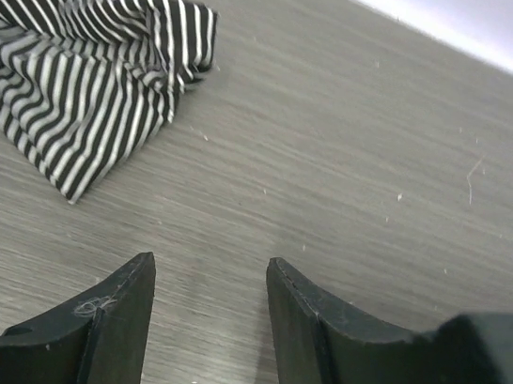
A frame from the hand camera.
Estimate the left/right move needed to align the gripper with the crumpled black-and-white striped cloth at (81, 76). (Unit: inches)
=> Probably 3.7 in left.
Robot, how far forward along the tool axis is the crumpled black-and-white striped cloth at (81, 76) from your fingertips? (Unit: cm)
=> Something like 16.6 cm.
